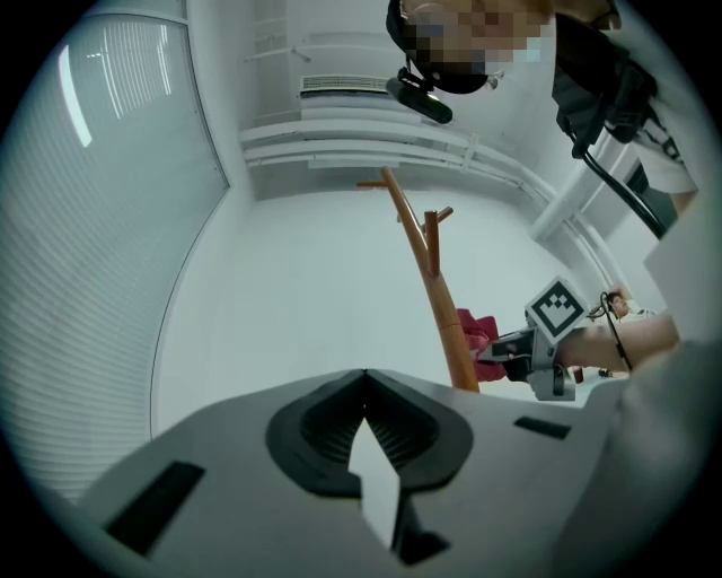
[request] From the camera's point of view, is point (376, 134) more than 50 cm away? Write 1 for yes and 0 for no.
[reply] 1
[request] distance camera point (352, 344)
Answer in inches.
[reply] Somewhere near 27.1 in.
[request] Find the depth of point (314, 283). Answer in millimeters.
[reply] Roughly 815 mm.
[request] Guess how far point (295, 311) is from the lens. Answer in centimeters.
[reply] The depth is 74.0 cm.
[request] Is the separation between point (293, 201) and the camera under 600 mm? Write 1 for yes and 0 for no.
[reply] 0
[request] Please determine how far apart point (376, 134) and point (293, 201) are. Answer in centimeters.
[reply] Around 77.7 cm, point to point.
